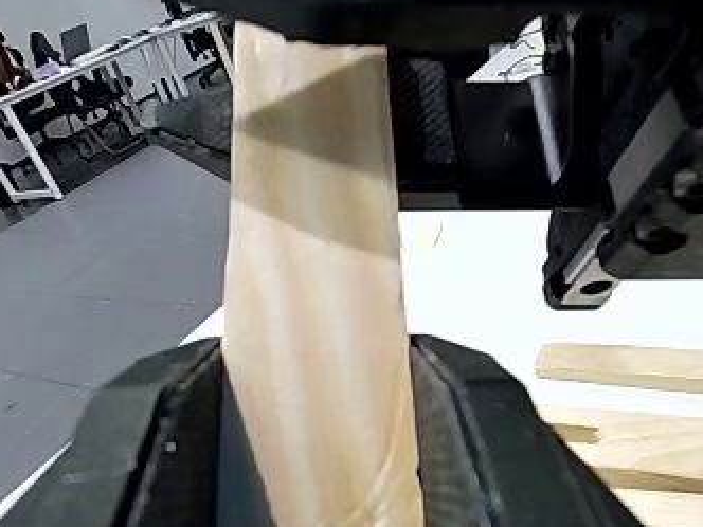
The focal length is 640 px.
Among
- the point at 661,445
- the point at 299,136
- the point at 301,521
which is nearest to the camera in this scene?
the point at 301,521

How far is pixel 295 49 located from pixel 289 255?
0.037m

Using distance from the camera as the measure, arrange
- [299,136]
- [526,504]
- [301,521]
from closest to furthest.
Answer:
[526,504], [301,521], [299,136]

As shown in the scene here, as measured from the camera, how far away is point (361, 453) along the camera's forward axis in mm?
83

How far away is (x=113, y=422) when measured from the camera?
0.227 ft

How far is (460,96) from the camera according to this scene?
15.0 centimetres

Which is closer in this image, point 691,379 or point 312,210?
point 312,210

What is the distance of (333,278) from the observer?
9.6cm

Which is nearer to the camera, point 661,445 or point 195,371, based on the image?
point 195,371

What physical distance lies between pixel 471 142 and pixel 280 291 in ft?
0.228

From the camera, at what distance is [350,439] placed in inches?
3.32

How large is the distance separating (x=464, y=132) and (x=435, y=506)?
0.094 meters

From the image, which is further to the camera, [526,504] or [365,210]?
[365,210]

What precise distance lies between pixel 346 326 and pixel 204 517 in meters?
0.032

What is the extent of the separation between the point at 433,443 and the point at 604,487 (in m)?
0.022

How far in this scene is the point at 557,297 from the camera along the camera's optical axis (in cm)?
15.5

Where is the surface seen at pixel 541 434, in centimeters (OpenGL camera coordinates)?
(2.0, -1.8, -6.6)

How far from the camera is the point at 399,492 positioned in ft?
0.266

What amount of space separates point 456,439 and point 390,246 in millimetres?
37

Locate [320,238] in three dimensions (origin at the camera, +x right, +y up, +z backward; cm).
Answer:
(-0.5, 0.4, -9.9)

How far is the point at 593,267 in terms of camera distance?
133 mm

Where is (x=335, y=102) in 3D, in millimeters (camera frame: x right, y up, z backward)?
(-3, 26, -109)

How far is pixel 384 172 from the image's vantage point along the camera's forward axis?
0.103 meters
